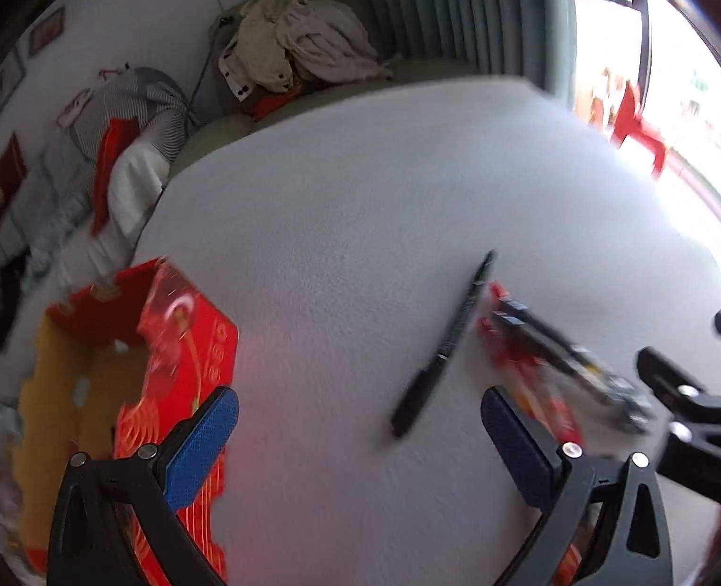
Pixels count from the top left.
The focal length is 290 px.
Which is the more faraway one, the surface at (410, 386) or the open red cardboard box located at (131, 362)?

open red cardboard box located at (131, 362)

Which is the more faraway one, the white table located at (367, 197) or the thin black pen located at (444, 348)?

white table

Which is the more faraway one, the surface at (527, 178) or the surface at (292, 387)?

surface at (527, 178)

